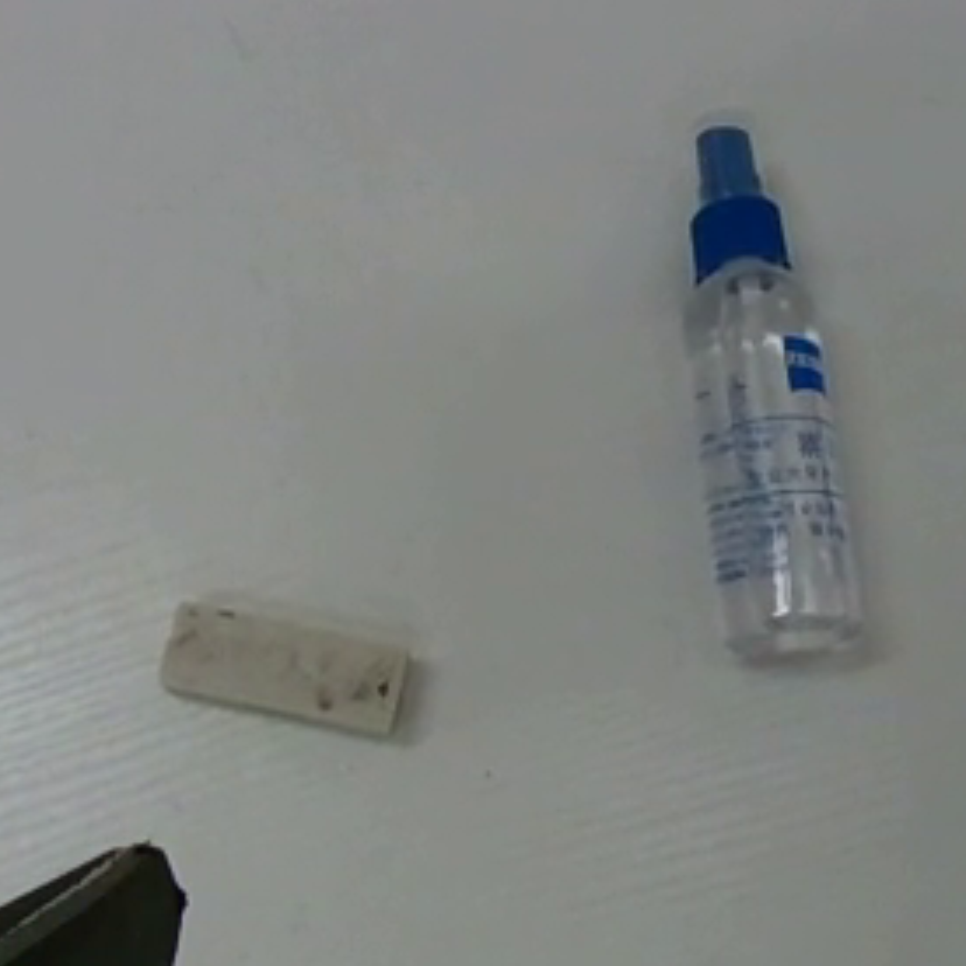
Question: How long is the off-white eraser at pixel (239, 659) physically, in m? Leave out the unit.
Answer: 0.054

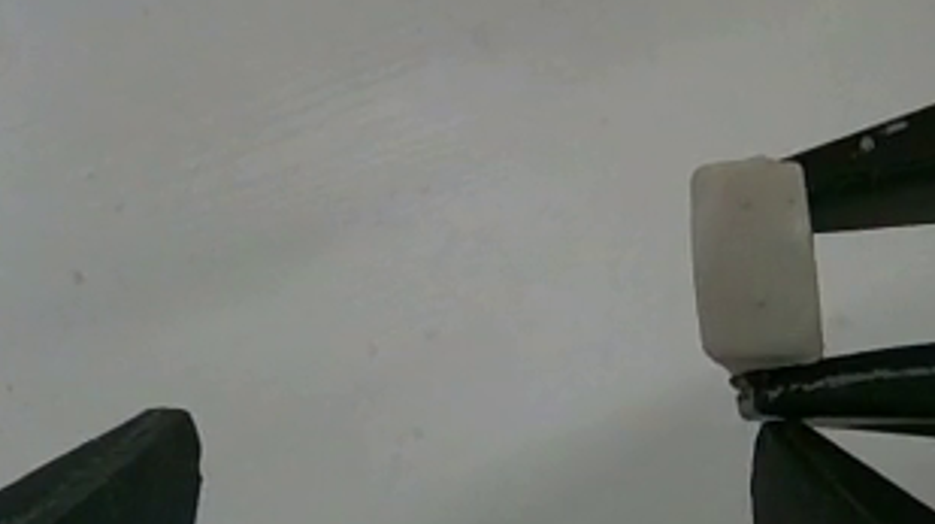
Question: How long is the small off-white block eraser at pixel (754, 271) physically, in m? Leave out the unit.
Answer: 0.021

